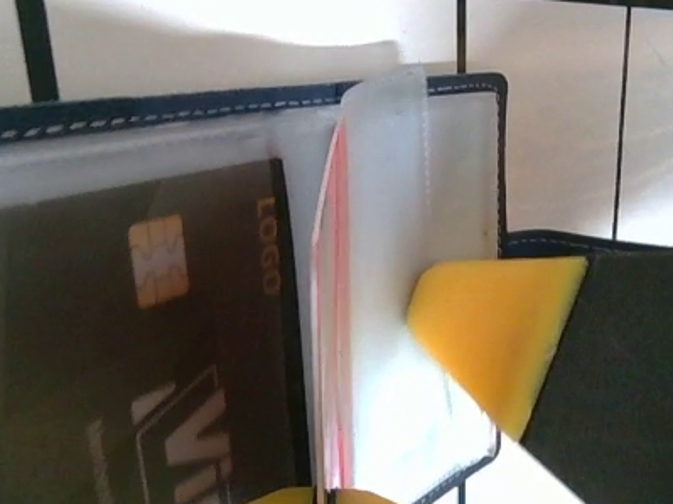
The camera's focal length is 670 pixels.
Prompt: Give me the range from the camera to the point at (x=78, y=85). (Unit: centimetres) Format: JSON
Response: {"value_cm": 9.1}

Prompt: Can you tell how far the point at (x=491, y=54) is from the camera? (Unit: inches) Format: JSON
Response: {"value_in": 6.5}

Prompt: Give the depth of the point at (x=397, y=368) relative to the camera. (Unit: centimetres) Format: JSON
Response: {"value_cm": 14.6}

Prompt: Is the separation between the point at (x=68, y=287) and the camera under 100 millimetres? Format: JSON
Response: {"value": true}

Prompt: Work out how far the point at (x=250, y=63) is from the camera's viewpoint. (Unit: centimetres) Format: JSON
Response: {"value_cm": 11.2}

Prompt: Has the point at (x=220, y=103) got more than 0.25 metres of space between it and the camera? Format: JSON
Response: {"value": false}

